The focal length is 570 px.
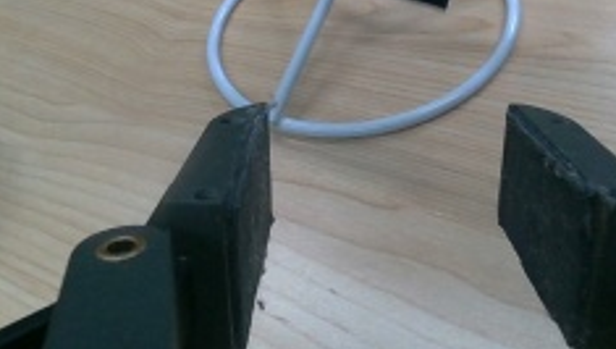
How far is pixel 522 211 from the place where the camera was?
0.305ft

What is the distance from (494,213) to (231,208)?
126mm

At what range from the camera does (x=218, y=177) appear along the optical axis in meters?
0.079

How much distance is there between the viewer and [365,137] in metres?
0.209

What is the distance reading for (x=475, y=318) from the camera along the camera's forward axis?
16.3 centimetres

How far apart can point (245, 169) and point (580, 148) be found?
0.049 m

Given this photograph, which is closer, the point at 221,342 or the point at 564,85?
the point at 221,342

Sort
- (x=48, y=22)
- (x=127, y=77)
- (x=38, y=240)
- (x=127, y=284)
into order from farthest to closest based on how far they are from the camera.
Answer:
(x=48, y=22) > (x=127, y=77) > (x=38, y=240) > (x=127, y=284)

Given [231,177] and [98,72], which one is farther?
[98,72]

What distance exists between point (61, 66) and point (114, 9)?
0.043 m

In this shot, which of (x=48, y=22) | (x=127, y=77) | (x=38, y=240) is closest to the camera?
(x=38, y=240)

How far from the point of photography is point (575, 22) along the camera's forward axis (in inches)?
8.56

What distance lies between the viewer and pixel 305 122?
0.214 m

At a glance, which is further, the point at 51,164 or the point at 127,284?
the point at 51,164

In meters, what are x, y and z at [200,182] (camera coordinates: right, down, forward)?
(-0.014, 0.001, 0.078)

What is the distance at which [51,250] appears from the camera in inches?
8.37

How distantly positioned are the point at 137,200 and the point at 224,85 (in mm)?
57

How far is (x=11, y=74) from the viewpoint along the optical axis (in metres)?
0.281

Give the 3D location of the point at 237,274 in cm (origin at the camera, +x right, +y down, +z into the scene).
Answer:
(-0.9, 1.3, 7.6)

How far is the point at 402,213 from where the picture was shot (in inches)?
7.37

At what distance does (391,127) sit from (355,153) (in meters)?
0.016

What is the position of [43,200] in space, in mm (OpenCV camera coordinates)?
(-102, 10, 227)
